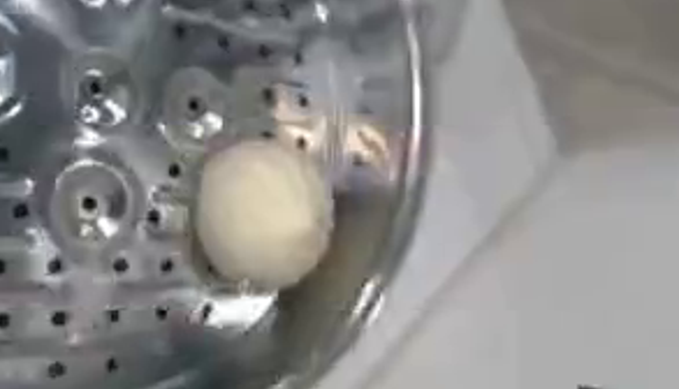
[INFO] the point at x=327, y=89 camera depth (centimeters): 42.0
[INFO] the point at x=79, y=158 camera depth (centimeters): 34.4
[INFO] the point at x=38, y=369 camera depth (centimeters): 33.1
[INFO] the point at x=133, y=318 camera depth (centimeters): 36.0
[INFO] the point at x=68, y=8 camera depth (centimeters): 34.4
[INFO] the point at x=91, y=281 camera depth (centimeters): 34.8
